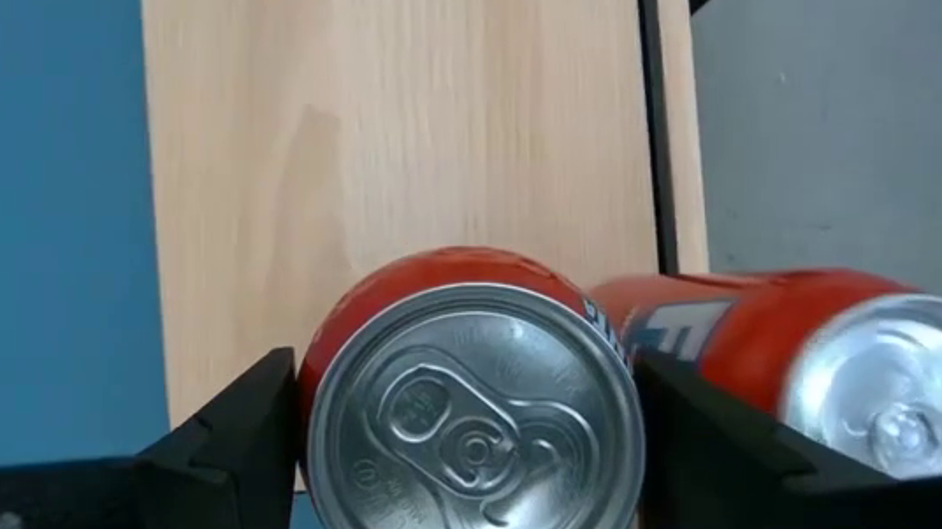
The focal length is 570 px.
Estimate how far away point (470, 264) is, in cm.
9.2
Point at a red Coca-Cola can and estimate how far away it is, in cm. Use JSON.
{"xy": [473, 452], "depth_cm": 8.8}
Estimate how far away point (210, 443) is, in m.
0.067
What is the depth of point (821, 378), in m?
0.107
